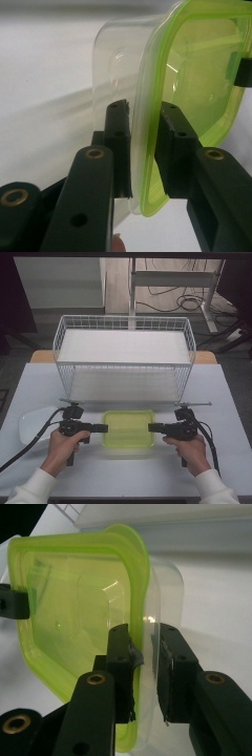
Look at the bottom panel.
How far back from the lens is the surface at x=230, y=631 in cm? 16.3 cm.
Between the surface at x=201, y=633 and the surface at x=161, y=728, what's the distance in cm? 7.6 cm.
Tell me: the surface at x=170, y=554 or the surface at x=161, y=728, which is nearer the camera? The surface at x=161, y=728.
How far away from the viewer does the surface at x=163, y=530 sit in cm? 24.4 cm.
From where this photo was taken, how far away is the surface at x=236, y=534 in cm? 18.9 cm.
